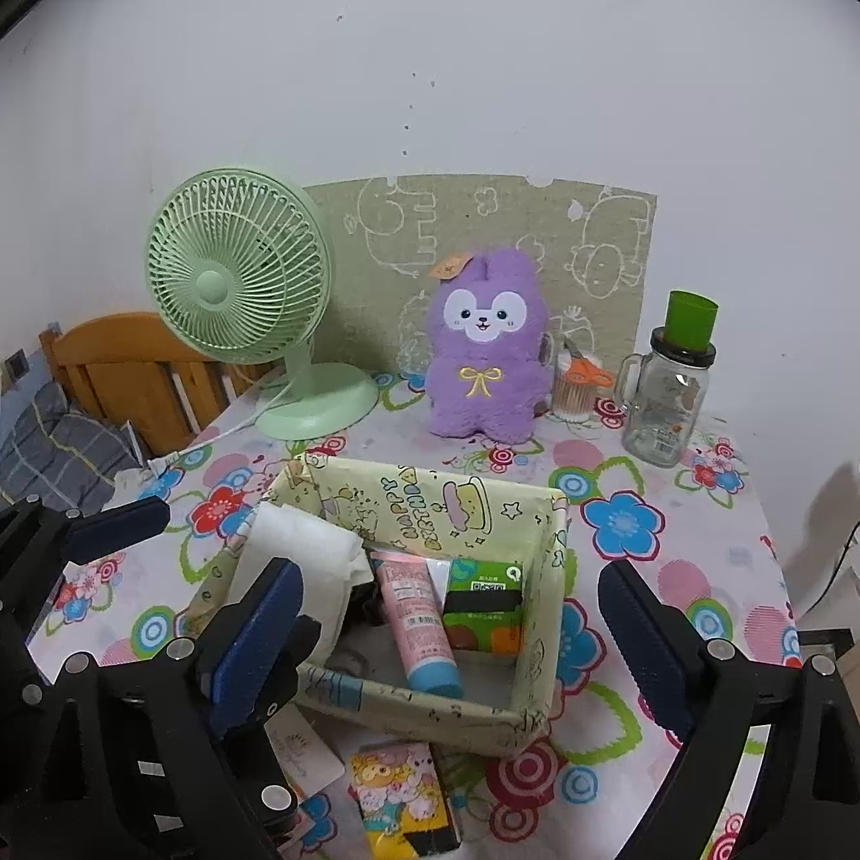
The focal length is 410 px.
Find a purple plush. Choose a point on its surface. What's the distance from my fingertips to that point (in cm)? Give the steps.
Where the fingertips would meet: at (453, 565), depth ≈ 12.9 cm
Purple plush: at (487, 317), depth ≈ 42.4 cm
Ahead = object depth − fingertip depth = 42.4 − 12.9 = 29.5 cm
Right of the fingertips ≈ 3.9 cm
Down from the fingertips ≈ -18.3 cm
Straight-line distance = √(ahead² + right² + down²) = √(29.5² + 3.9² + (-18.3)²) = 34.9 cm
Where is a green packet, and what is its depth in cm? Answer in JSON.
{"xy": [483, 599], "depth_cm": 26.7}
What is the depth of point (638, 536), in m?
0.35
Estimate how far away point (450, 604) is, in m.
0.26
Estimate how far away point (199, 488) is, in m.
0.41
